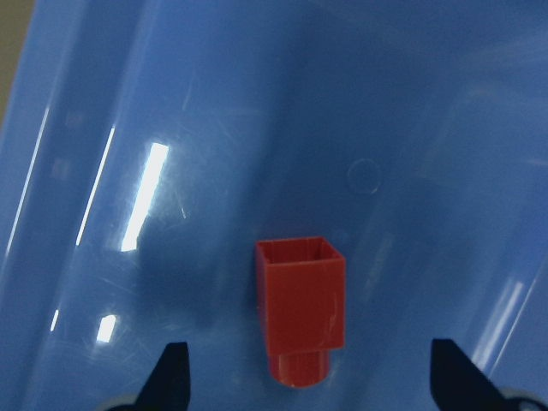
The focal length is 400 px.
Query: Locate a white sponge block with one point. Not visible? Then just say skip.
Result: skip
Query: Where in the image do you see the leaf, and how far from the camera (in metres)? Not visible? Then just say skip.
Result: skip
Query: Is it the case that the spot at (368, 292) is closer to the camera than the spot at (30, 109)? True or false?
Result: False.
Query: What depth would a depth sensor at the camera report for the spot at (275, 120) in metres? Tell me briefly.
Result: The camera is 0.165 m from the spot at (275, 120).
Query: Is a red block in the frame? True or false?
Result: True.
